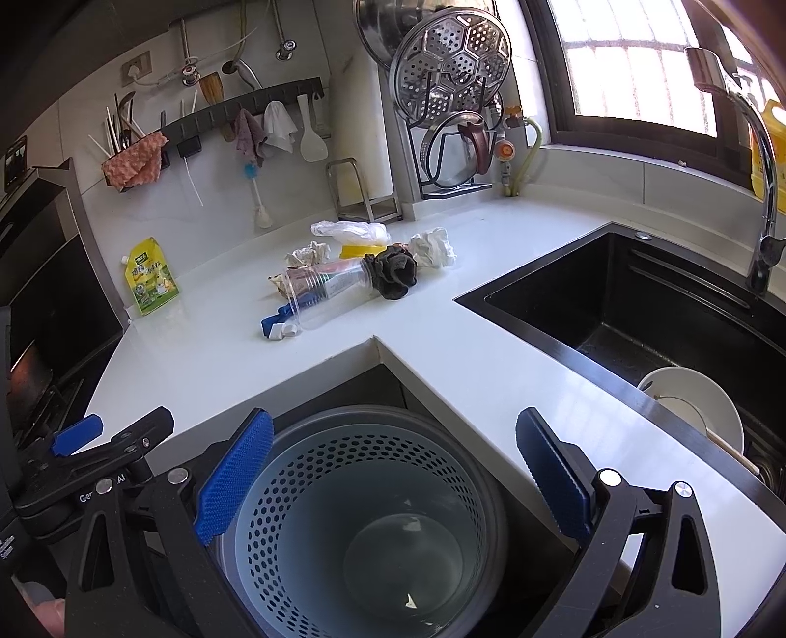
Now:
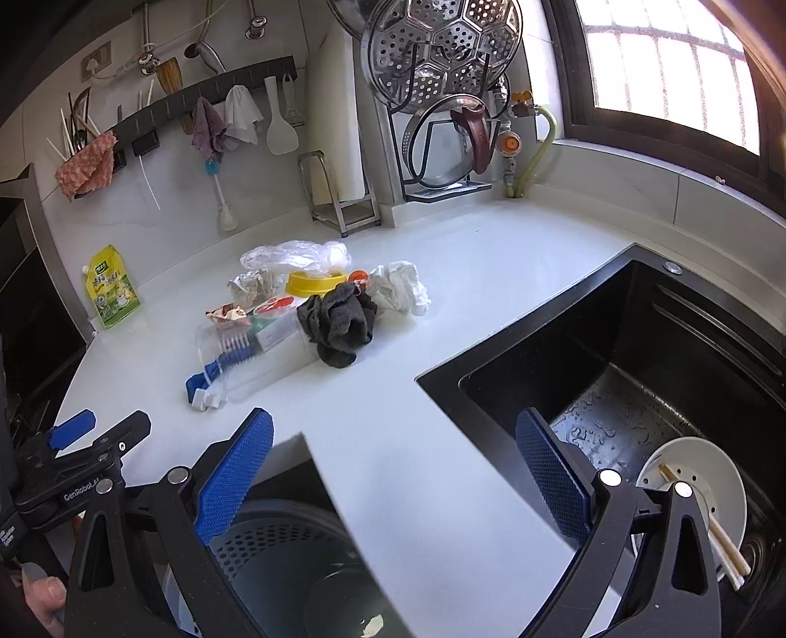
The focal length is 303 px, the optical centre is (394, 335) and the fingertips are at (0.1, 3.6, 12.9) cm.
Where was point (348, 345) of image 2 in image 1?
[402, 282]
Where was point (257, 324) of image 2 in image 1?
[323, 277]
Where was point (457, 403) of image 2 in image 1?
[488, 310]
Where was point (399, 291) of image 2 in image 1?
[434, 249]
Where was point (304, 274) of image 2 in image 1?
[357, 242]
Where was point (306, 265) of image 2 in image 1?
[362, 233]
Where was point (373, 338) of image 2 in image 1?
[417, 282]
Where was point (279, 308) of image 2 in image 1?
[339, 267]
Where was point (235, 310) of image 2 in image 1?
[303, 267]
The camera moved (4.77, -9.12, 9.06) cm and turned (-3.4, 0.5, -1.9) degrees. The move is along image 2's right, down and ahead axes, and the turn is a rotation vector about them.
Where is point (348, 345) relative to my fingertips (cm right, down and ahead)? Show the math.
Same point in image 1: (402, 282)
Lens distortion: small
Corrected for the turn = (402, 282) rotated by (3.4, -0.5, 1.9) degrees = (402, 264)
Disparity in y = 264 − 345 = -81 px
Pixels from centre = 264 − 335 = -71 px
Depth = (focal length × move down − pixels from centre × move ahead) / disparity = (303 × (-9.12) − (-71) × 9.06) / (-81) = (-2763.36 − (-643.26)) / (-81) = -2120.1 / (-81) = 26.2 cm
Right of the camera = (x − centre x) × depth / focal length = (348 − 394) × 26.2 / 303 = -4.0 cm
Down from the camera = (y − centre y) × depth / focal length = (345 − 335) × 26.2 / 303 = 0.9 cm
From the fingertips = (right, down, depth) − fingertips = (-4.0, 0.9, 26.2) − (0.1, 3.6, 12.9) = (-4.1, -2.7, 13.3) cm
If I closed now, would that point be between the fingertips? no
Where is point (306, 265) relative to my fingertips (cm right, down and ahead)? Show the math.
Same point in image 1: (362, 233)
Lens distortion: small
Corrected for the turn = (362, 233) rotated by (3.4, -0.5, 1.9) degrees = (362, 211)
Disparity in x = 362 − 306 = 56 px
Pixels from centre = 362 − 394 = -32 px
Depth = (focal length × move right − pixels from centre × move ahead) / disparity = (303 × 4.77 − (-32) × 9.06) / 56 = (1445.31 − (-289.92)) / 56 = 1735.23 / 56 = 31.0 cm
Right of the camera ≈ -9.5 cm
Down from the camera ≈ -7.5 cm
From the fingertips = (right, down, depth) − fingertips = (-9.5, -7.5, 31.0) − (0.1, 3.6, 12.9) = (-9.6, -11.1, 18.1) cm
If I closed now, would that point be between the fingertips? no
